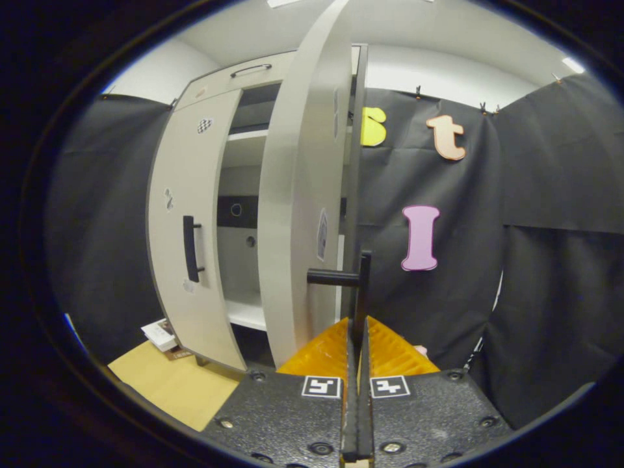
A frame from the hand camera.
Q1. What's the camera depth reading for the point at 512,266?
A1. Approximately 60.9 cm

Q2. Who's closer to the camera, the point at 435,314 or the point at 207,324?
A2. The point at 207,324

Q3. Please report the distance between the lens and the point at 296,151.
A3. Approximately 8.6 cm

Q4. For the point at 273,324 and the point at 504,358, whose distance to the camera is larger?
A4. The point at 504,358

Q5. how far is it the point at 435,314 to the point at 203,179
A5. Approximately 110.0 cm

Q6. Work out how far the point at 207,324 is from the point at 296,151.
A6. Approximately 52.5 cm

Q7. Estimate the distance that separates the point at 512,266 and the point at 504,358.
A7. Approximately 55.2 cm

